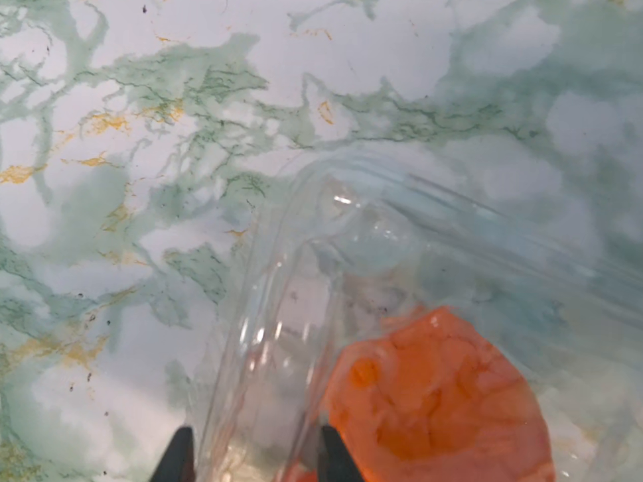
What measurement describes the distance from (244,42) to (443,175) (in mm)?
123

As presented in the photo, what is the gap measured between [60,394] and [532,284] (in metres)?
0.243

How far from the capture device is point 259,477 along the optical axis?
220mm

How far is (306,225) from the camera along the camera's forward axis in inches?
8.91

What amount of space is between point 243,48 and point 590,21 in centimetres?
16.3

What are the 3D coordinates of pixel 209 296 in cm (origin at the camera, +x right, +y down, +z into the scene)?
(-5.9, 2.6, 23.0)

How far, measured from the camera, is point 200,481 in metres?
0.224

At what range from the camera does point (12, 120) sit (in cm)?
25.1

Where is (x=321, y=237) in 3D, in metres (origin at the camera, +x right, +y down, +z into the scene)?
(-0.001, -0.002, 0.225)

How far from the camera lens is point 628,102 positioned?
8.48 inches

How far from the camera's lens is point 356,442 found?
14.3 centimetres

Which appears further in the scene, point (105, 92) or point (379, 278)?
point (105, 92)

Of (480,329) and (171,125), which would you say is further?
(171,125)

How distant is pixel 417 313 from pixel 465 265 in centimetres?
2.9

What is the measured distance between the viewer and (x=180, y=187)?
0.235m

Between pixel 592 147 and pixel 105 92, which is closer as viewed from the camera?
pixel 592 147

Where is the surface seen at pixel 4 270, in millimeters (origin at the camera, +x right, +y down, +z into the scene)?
(-193, 18, 244)

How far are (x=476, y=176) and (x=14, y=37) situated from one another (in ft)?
0.956

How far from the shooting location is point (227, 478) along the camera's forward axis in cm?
22.2

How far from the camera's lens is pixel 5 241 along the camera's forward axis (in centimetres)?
24.5

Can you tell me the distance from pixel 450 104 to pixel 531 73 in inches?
1.44
